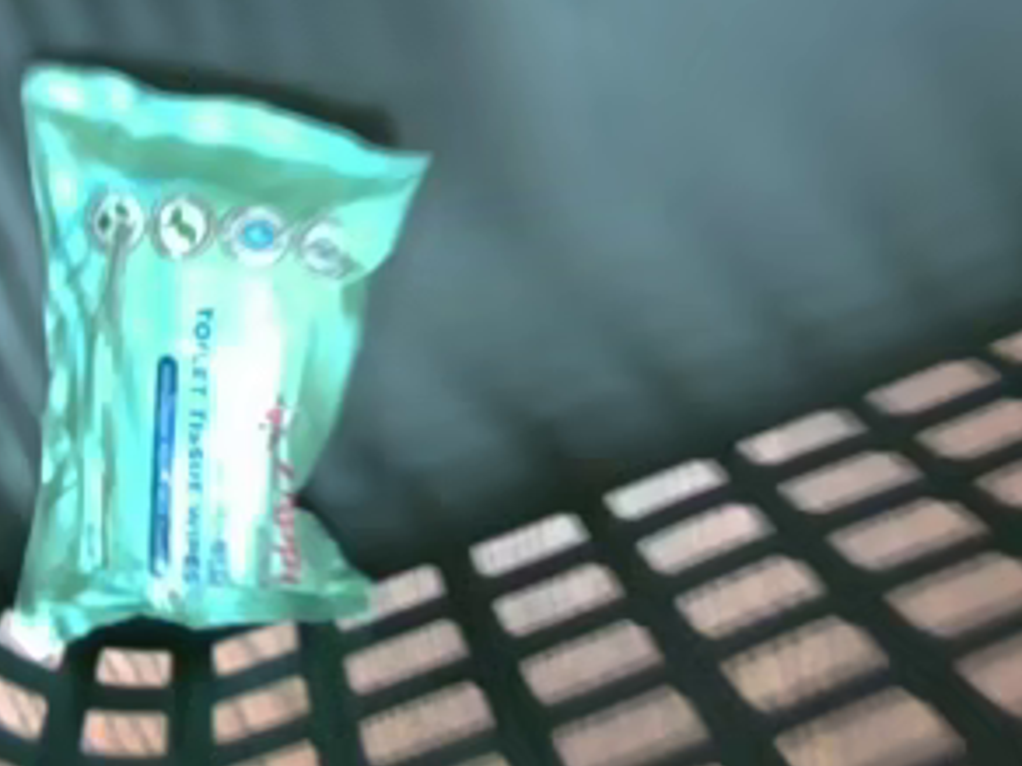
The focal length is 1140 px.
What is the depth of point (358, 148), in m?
0.247
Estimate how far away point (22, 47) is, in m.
0.250
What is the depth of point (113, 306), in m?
0.239
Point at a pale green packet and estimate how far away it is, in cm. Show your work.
Location: (218, 208)
Edges: (219, 622), (226, 98)
Apparent size = √((226 - 219)² + (622 - 98)²) = 524 px
True size ≈ 11.8 cm
Depth = focal length · true size / apparent size = 1140 · 11.8 / 524 = 25.7 cm
